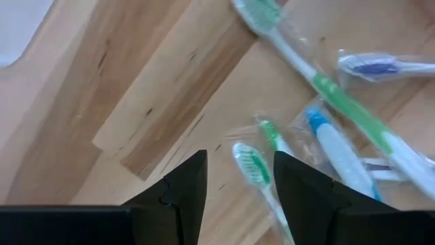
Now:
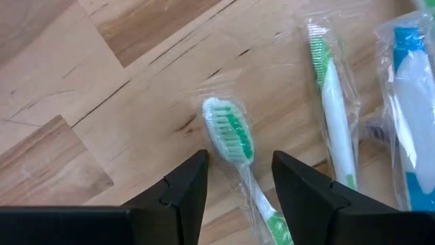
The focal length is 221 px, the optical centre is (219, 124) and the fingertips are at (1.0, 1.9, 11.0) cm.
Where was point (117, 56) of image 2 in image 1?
[138, 175]
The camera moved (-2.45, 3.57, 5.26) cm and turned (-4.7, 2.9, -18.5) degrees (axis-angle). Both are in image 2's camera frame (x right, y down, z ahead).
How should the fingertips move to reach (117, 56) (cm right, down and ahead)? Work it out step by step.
In image 1: (138, 175)
Lens distortion: small
Without the rotation = (138, 175) rotated by (4.7, -2.9, 18.5) degrees = (117, 127)
Disparity in y = 127 - 56 = 71 px
Pixels from centre = 127 - 124 = 3 px
Depth = (focal length * move down - pixels from centre * move ahead) / disparity = (221 * 3.57 - 3 * 5.26) / 71 = (788.97 - 15.78) / 71 = 773.19 / 71 = 10.9 cm
Right of the camera = (x - centre x) * depth / focal length = (117 - 219) * 10.9 / 221 = -5.0 cm
Down from the camera = (y - centre y) * depth / focal length = (56 - 124) * 10.9 / 221 = -3.4 cm
Offset = (right, down, depth) - fingertips = (-5.0, -3.4, 10.9) - (1.0, 1.9, 11.0) = (-6.0, -5.3, -0.1) cm
Between the fingers? no
